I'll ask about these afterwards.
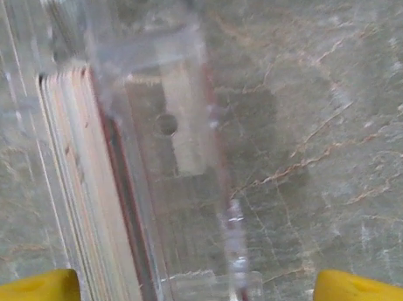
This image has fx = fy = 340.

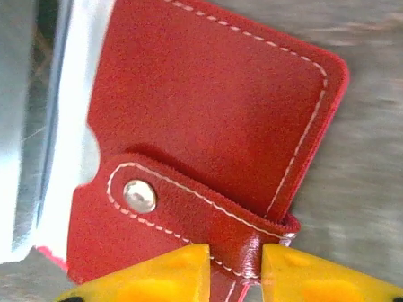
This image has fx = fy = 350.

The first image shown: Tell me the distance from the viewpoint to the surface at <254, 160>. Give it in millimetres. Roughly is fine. I'd estimate 163 mm.
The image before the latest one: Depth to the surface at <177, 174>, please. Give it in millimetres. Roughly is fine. 167 mm.
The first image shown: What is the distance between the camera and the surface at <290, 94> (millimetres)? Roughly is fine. 158 mm or so.
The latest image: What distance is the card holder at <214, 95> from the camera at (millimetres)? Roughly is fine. It's roughly 83 mm from the lens.
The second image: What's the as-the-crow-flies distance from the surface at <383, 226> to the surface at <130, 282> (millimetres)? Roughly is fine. My estimate is 58 mm.
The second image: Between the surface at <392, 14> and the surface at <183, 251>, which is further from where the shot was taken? It would be the surface at <183, 251>.
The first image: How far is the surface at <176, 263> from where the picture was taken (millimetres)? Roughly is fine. About 172 mm.
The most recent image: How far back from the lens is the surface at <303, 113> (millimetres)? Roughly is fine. Close to 76 mm.
